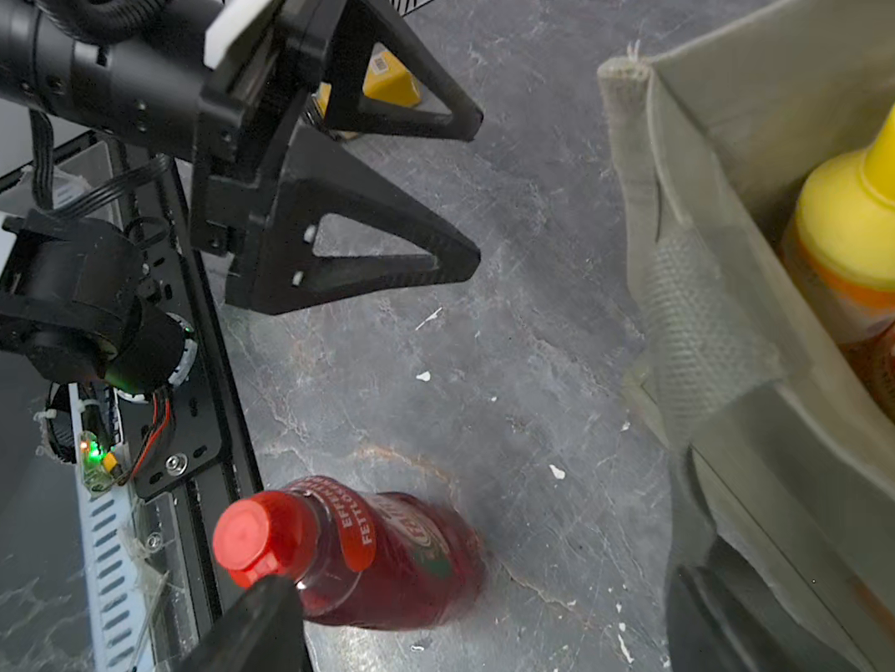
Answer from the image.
Which image direction, right or left, takes a centred tool away from the small bottle @ 874,239?
left
Rotate the picture 90 degrees clockwise: which edge, bottom or top, is the small bottle @ 874,239 now closer to?
bottom
If a banner gradually covered the image from the top down, which of the small bottle @ 874,239 or the red bottle @ 378,559 would be hidden first?
the small bottle
